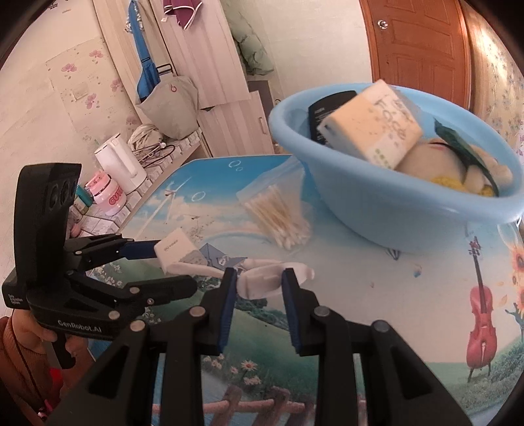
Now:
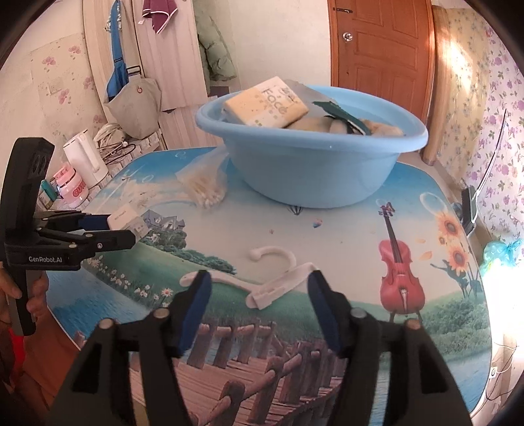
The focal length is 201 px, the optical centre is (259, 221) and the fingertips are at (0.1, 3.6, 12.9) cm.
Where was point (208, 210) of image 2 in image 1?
[291, 253]
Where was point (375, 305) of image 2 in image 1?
[461, 363]
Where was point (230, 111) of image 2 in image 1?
[339, 132]
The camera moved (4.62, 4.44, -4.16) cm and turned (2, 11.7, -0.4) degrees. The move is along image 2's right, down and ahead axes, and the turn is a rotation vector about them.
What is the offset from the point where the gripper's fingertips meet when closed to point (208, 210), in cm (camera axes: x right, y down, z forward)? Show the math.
Match in image 1: (291, 253)
Lens distortion: small
Corrected for the turn = (291, 253) rotated by (-2, -11.7, 0.4) degrees = (250, 260)
Parallax in y = 260 - 210 = 50 px
Pixels from centre = 260 - 221 = 39 px
Depth = (focal length × move down - pixels from centre × move ahead) / parallax = (201 × 4.44 - 39 × (-4.16)) / 50 = (892.44 - (-162.24)) / 50 = 1054.68 / 50 = 21.1 cm
Right of the camera = (x - centre x) × depth / focal length = (208 - 259) × 21.1 / 201 = -5.4 cm
Down from the camera = (y - centre y) × depth / focal length = (210 - 221) × 21.1 / 201 = -1.2 cm
Offset = (right, down, depth) - fingertips = (-5.4, -1.2, 21.1) - (0.1, 3.6, 12.9) = (-5.5, -4.8, 8.2) cm
Between the fingers? no
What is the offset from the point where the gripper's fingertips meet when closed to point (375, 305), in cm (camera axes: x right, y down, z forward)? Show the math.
Match in image 1: (461, 363)
Lens distortion: too large to triangulate
Depth ≈ 12.3 cm
Right of the camera ≈ 8.7 cm
Down from the camera ≈ 6.3 cm
Offset = (right, down, depth) - fingertips = (8.7, 6.3, 12.3) - (0.1, 3.6, 12.9) = (8.6, 2.7, -0.6) cm
Between the fingers? no
